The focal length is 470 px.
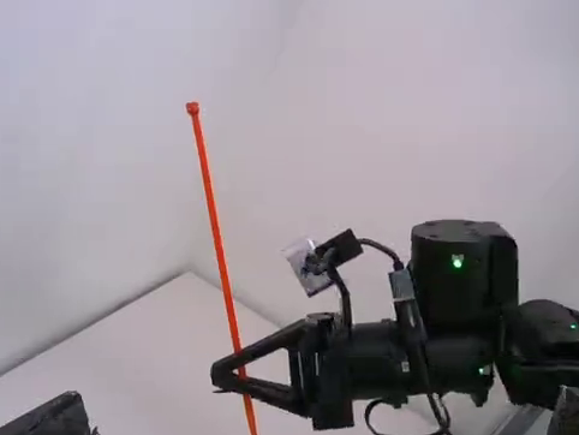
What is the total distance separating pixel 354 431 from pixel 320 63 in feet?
2.343

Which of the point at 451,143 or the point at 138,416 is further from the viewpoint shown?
the point at 451,143

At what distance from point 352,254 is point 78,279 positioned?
20.88 inches

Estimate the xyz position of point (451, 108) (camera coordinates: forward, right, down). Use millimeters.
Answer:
(879, 305, -205)

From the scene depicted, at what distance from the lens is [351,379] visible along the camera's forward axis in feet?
1.044

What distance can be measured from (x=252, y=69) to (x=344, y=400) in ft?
2.359

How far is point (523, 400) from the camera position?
11.78 inches

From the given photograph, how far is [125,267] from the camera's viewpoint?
33.06 inches

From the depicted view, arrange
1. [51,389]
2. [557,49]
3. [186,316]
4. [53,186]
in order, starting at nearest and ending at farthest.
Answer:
[53,186]
[51,389]
[557,49]
[186,316]

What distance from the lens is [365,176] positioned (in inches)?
37.46

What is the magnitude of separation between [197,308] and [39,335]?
0.335 m

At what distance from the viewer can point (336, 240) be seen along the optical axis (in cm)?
33.9

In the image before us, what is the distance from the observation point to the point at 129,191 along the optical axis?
727 mm

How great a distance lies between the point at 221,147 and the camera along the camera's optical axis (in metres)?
0.948

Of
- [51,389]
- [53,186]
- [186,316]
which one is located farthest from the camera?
[186,316]

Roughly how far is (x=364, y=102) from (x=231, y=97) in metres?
0.260

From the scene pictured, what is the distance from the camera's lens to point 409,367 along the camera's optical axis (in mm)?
318

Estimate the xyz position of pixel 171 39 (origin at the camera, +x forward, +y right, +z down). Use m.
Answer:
(0.637, -0.154, -0.233)

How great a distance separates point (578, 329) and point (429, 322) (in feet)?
0.348

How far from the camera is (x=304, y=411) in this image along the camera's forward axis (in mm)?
327

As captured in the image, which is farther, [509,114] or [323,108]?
[323,108]

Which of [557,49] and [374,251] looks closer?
[557,49]

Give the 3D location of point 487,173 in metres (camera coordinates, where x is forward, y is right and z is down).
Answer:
(0.874, 0.375, -0.083)
